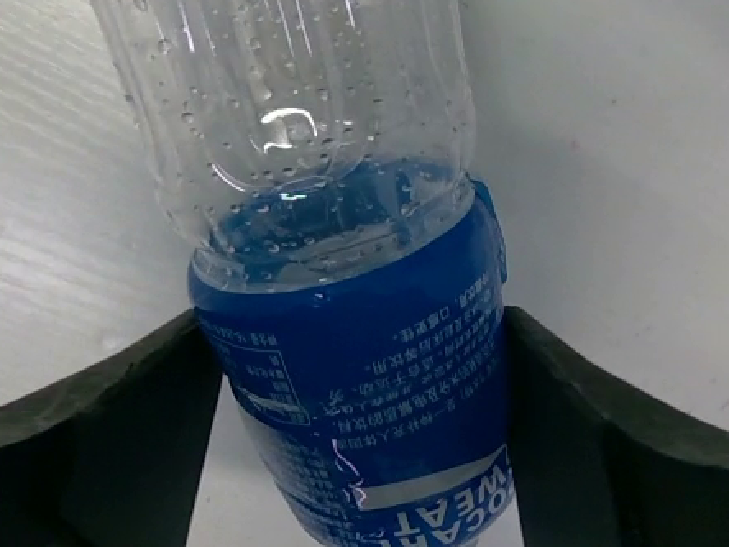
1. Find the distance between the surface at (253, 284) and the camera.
Roughly 0.114 m.
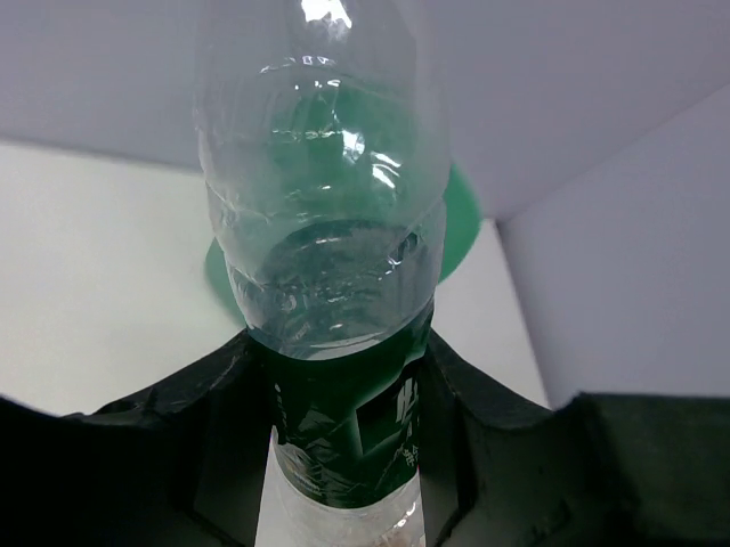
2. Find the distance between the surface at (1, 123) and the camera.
Roughly 0.475 m.
